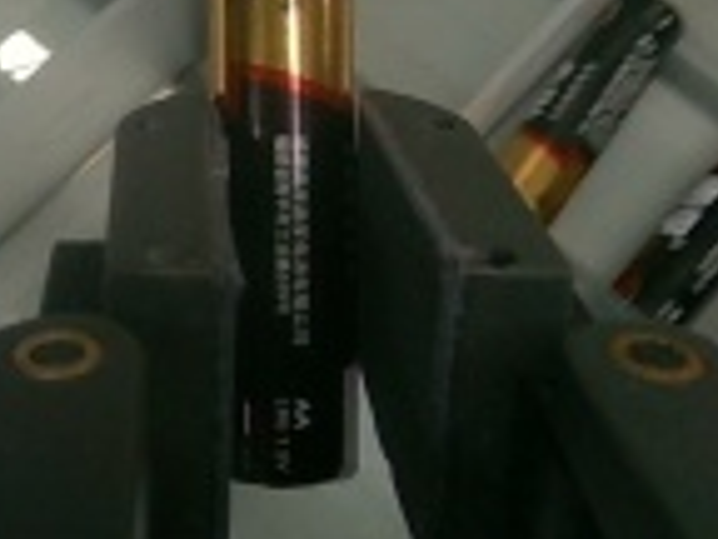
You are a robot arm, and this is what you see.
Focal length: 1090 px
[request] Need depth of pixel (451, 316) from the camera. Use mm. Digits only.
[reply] 76
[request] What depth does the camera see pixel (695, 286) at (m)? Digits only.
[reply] 0.183
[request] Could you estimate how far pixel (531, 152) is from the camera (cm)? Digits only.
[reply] 18.6
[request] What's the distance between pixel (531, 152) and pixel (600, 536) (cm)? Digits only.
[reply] 12.2
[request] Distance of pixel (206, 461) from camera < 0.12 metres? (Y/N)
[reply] Y.
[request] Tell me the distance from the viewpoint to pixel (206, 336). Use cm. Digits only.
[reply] 7.5
